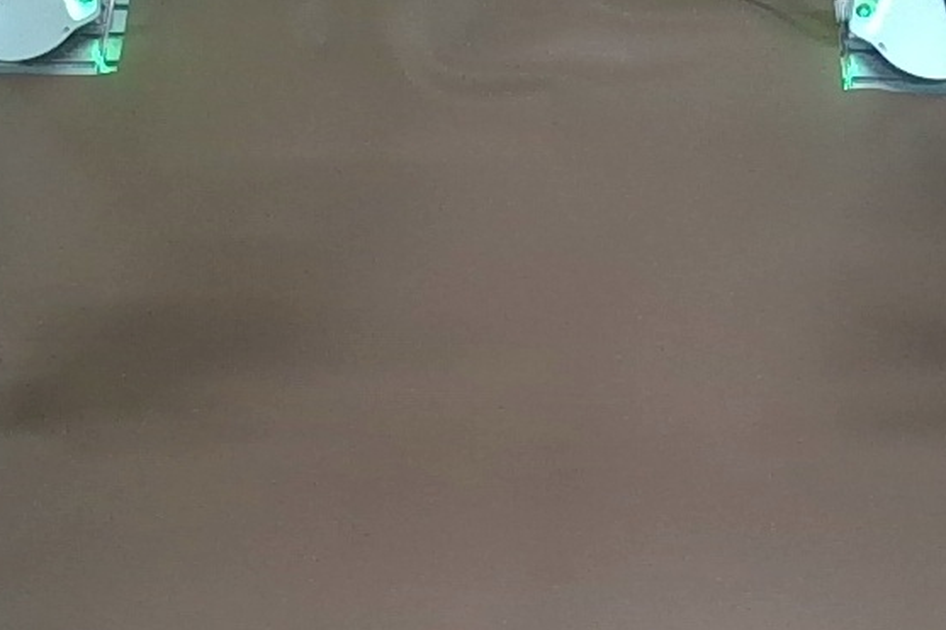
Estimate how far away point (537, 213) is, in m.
1.193
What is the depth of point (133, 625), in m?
1.052
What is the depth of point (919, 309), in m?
1.155
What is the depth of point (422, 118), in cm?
121.5
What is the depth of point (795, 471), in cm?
110.0
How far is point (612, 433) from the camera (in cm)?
111.3
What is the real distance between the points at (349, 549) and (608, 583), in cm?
25.3
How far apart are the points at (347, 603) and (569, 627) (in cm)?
21.3
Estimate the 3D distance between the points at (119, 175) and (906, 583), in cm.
92.0
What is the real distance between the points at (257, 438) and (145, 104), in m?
0.419
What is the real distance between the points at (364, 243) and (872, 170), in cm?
55.7
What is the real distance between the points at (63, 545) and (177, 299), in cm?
27.9
